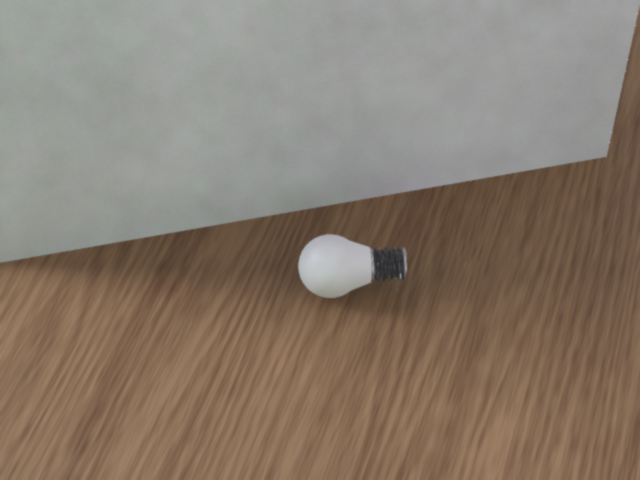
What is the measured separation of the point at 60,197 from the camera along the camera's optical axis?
52.0 cm

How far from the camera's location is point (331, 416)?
49.3 cm

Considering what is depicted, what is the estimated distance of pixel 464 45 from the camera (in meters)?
0.519

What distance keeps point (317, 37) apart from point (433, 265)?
0.093 meters

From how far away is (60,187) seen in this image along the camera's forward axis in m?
0.517

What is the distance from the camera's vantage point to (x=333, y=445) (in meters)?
0.485

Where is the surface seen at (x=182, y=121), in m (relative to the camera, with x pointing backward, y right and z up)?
(-0.510, -0.045, 0.039)

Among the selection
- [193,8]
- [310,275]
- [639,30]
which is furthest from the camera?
[639,30]

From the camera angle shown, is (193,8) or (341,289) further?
(341,289)

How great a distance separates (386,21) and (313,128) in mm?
48

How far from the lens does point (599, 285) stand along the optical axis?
53.4cm

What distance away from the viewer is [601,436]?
0.490 metres

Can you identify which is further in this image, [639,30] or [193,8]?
[639,30]

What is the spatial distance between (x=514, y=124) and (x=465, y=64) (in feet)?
0.127

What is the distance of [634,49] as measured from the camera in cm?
62.2

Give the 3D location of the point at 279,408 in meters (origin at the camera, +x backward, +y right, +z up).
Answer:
(-0.494, -0.013, -0.054)

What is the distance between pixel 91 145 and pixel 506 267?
14.8cm
